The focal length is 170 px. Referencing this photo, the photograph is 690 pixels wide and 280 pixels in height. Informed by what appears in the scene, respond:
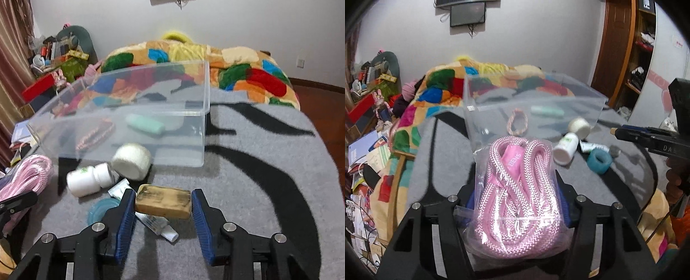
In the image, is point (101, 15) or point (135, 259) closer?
point (135, 259)

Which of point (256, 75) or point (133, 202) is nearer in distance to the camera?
point (133, 202)

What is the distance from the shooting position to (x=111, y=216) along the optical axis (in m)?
0.081

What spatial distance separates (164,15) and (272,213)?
1742mm

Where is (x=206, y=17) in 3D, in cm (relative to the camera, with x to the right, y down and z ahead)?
(32.7, -113.6, 128.8)

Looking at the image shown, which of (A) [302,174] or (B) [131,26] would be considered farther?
(B) [131,26]

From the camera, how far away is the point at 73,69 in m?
1.421

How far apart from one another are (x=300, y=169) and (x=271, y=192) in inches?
2.09

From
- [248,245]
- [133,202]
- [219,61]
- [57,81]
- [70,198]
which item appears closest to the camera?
[248,245]

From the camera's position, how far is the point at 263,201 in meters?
0.140

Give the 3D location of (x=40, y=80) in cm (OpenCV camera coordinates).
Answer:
(-95.3, -46.4, 95.3)

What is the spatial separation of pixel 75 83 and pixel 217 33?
154.3 cm

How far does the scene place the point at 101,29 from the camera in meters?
1.462

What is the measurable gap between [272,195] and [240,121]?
127mm

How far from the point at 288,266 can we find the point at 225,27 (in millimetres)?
1749

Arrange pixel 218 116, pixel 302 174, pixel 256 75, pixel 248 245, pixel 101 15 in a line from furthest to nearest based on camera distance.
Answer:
pixel 101 15 → pixel 256 75 → pixel 218 116 → pixel 302 174 → pixel 248 245

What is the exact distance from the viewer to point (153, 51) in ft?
2.452

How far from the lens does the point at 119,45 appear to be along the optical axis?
5.229ft

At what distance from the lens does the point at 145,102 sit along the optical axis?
0.324 metres

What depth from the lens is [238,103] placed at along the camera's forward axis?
0.284 m

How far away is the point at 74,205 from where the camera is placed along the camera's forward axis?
6.55 inches

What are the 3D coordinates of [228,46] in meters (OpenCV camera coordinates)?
(0.553, -0.912, 1.450)

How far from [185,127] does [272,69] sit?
27.35 inches
